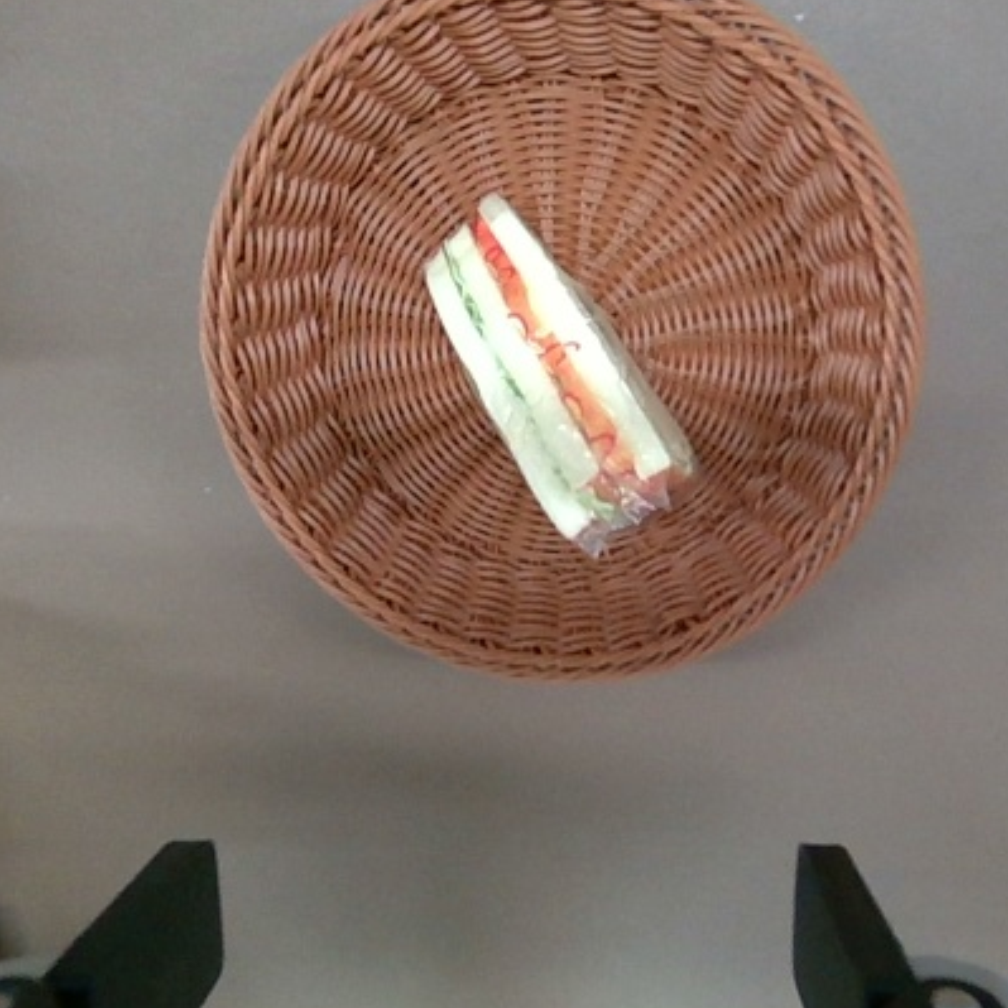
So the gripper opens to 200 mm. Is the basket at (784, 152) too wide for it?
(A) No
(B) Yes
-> B
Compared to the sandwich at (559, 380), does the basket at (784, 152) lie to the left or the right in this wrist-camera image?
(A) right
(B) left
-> A
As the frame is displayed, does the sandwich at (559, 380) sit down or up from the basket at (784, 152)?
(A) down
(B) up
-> A
